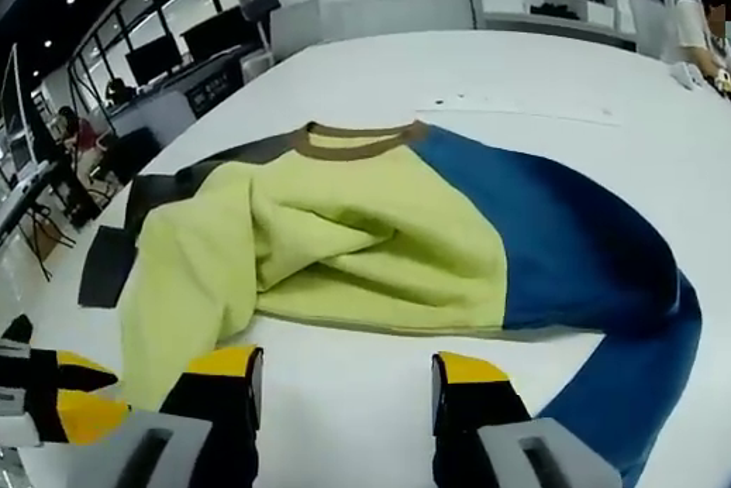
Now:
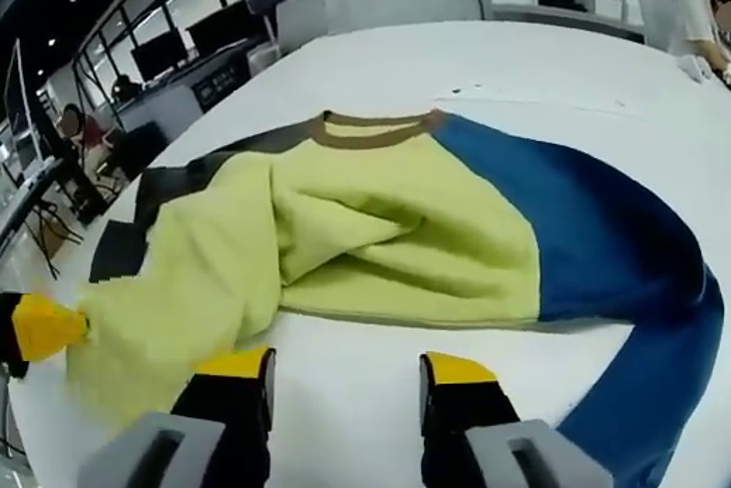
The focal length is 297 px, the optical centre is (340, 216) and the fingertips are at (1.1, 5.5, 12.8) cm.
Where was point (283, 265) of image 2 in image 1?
[260, 272]
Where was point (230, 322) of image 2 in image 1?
[211, 325]
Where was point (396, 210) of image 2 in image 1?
[370, 222]
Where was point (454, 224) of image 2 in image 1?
[425, 236]
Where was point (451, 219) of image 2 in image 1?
[423, 230]
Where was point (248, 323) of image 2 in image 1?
[228, 326]
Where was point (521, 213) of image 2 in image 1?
[492, 225]
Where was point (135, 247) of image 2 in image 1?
[125, 252]
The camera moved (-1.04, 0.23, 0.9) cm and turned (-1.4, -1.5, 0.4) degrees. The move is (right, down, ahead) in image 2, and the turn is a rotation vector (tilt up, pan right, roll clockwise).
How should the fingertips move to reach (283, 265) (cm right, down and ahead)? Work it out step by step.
Same point in image 1: (260, 272)
Lens distortion: too large to triangulate
Depth ≈ 16.8 cm
Right of the camera = (x − centre x) × depth ÷ focal length = (283 − 340) × 16.8 ÷ 297 = -3.2 cm
Down from the camera = (y − centre y) × depth ÷ focal length = (265 − 216) × 16.8 ÷ 297 = 2.8 cm
Offset = (right, down, depth) − fingertips = (-3.2, 2.8, 16.8) − (1.1, 5.5, 12.8) = (-4.3, -2.7, 4.0) cm
If I closed now, would that point be between the fingertips? no
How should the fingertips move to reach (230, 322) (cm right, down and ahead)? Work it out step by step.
Same point in image 1: (211, 325)
Lens distortion: too large to triangulate
Depth ≈ 13.3 cm
Right of the camera ≈ -5.4 cm
Down from the camera ≈ 5.2 cm
Offset = (right, down, depth) − fingertips = (-5.4, 5.2, 13.3) − (1.1, 5.5, 12.8) = (-6.5, -0.3, 0.5) cm
If I closed now, would that point be between the fingertips? no
